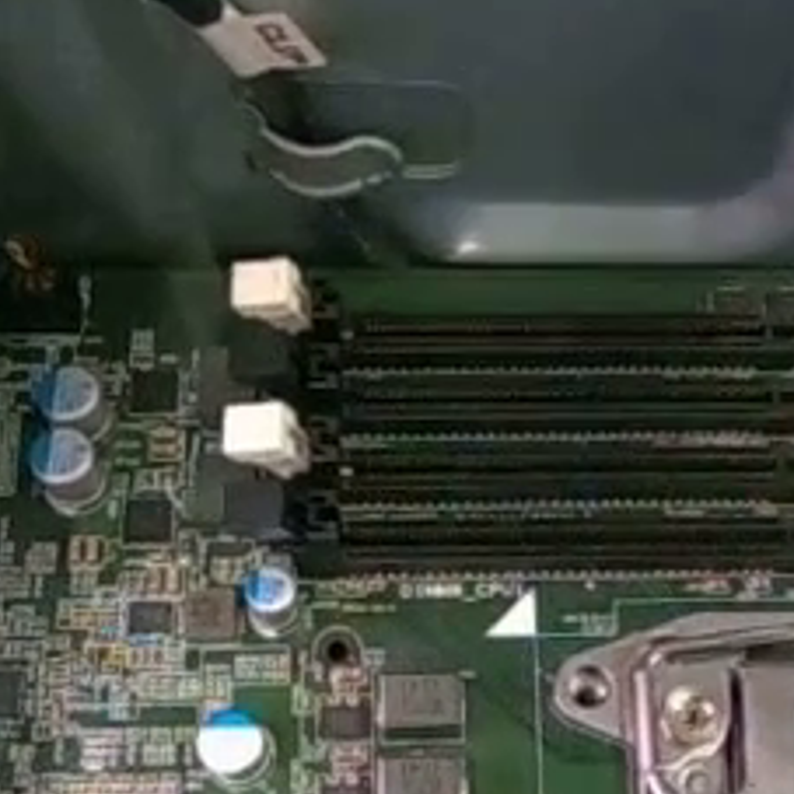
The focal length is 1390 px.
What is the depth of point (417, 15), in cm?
15.9
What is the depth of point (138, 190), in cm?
18.4
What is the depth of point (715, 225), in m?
0.201
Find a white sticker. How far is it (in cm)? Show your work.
Position in the image: (257, 43)
Endpoints: (210, 47), (307, 33)
Size in pixels = √((307 − 210)² + (47 − 33)²) = 98 px
Actual size ≈ 1.1 cm
Distance from the camera = focal length × actual size ÷ size in pixels = 1390 × 1.1 ÷ 98 = 15.6 cm
